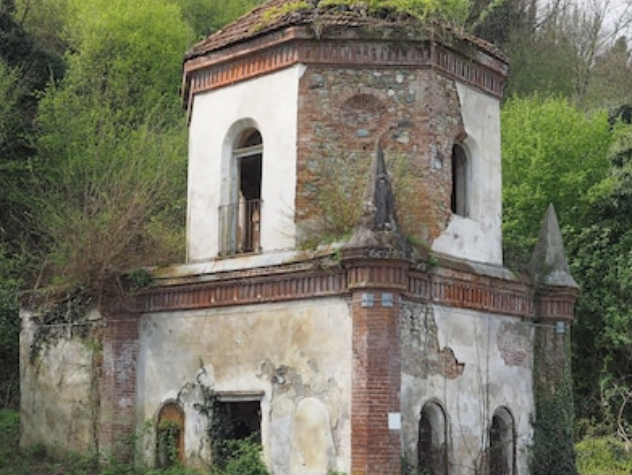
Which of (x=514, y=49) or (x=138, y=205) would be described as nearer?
(x=138, y=205)

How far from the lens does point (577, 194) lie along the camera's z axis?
91.7ft

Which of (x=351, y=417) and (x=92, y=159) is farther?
(x=92, y=159)

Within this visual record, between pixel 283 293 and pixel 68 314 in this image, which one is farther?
pixel 68 314

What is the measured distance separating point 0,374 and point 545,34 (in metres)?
28.1

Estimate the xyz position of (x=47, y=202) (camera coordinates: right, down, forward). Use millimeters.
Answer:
(-6962, -901, 24821)

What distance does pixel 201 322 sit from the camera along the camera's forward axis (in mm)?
15702

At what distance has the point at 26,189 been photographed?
28.0 meters

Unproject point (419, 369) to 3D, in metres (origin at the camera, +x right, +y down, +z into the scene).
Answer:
(1.51, 1.92, 14.00)

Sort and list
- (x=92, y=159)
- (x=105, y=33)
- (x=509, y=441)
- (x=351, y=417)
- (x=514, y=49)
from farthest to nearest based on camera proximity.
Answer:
(x=514, y=49) → (x=105, y=33) → (x=92, y=159) → (x=509, y=441) → (x=351, y=417)

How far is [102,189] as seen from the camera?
59.4 ft

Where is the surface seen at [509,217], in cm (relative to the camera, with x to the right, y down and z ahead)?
(559, -58, 2789)

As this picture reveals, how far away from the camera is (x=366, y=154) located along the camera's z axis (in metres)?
15.1

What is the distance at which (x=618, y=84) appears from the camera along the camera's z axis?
41.7 meters

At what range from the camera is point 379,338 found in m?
13.2

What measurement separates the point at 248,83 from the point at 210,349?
14.7ft

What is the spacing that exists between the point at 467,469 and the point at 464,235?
12.3 ft

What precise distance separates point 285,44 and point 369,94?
158cm

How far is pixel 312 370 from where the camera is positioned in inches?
552

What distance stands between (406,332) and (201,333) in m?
3.66

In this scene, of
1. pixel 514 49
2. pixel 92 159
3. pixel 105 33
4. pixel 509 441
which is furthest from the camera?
pixel 514 49

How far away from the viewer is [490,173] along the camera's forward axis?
16.5m

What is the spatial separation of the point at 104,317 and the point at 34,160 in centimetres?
1245
